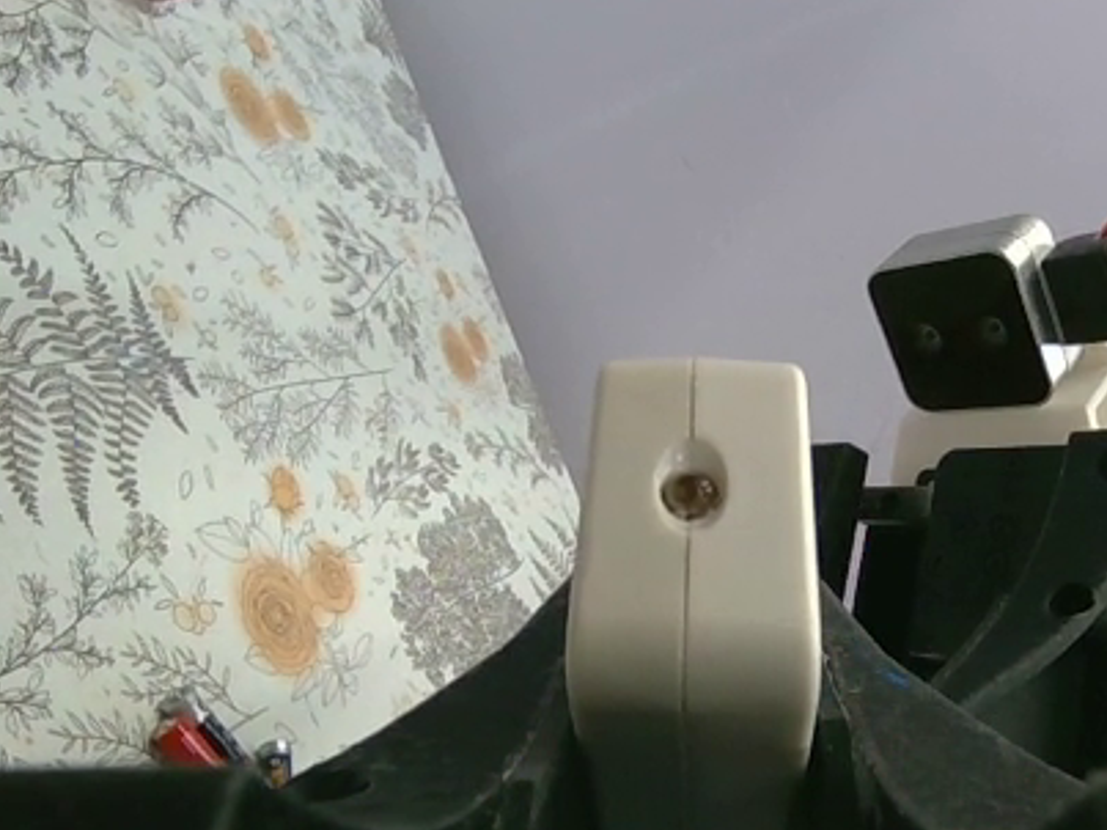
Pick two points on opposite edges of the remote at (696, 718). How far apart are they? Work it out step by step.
Actual size: about 1.9 cm
Edge pixels: (572, 718), (814, 718)
Apparent size = 814 - 572 = 242 px
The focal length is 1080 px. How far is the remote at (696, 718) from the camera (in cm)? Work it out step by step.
Distance = focal length * actual size / apparent size = 1080 * 1.9 / 242 = 8.5 cm
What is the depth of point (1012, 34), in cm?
72.9
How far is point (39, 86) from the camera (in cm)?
37.0
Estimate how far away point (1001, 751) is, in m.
0.084
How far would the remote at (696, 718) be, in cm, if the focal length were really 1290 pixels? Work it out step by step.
Distance = focal length * actual size / apparent size = 1290 * 1.9 / 242 = 10.1 cm
